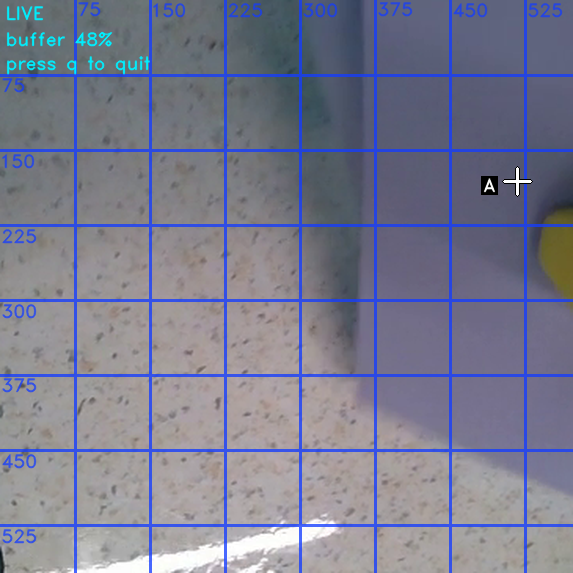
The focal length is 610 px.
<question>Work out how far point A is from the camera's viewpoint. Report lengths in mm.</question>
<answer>160</answer>
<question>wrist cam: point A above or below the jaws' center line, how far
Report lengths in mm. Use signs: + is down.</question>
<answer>-33</answer>
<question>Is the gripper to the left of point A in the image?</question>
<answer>yes</answer>
